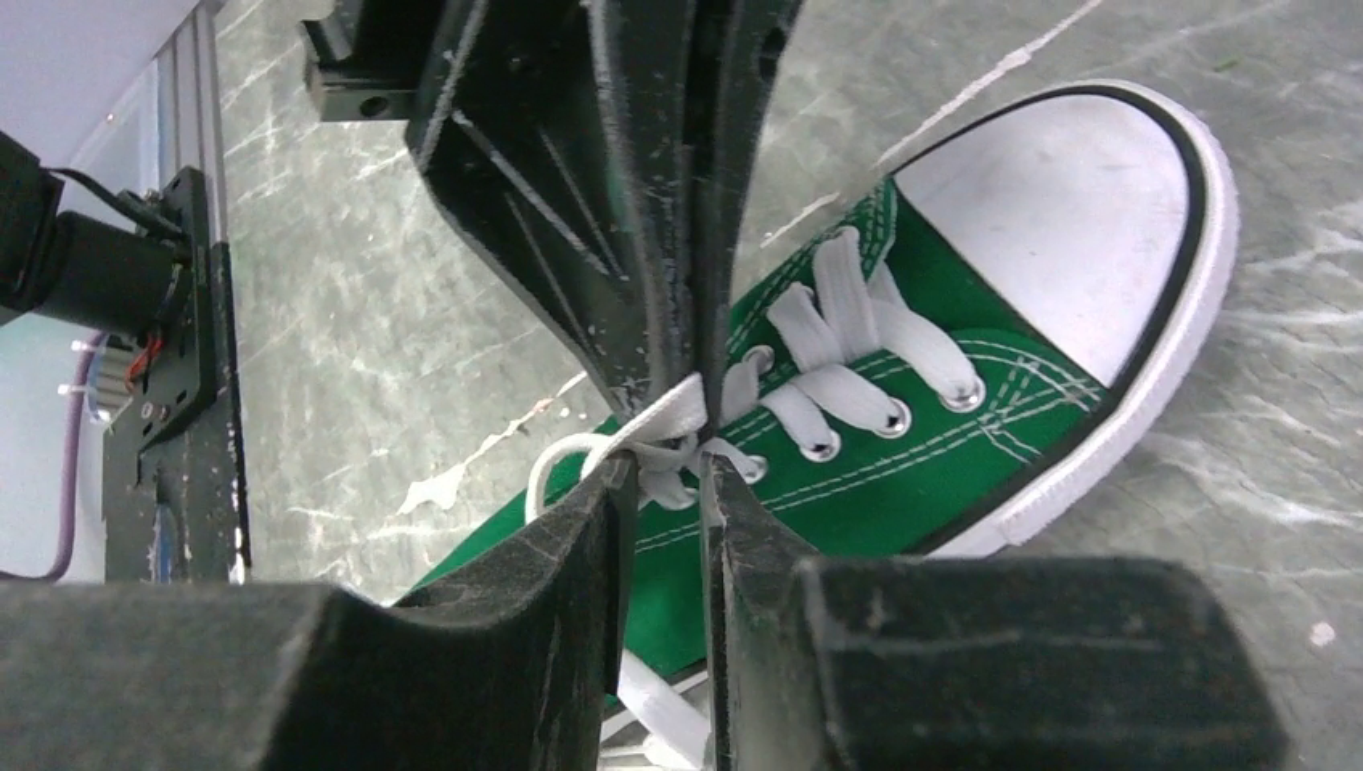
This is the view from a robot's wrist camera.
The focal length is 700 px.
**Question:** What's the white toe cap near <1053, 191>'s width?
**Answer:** 5.4 centimeters

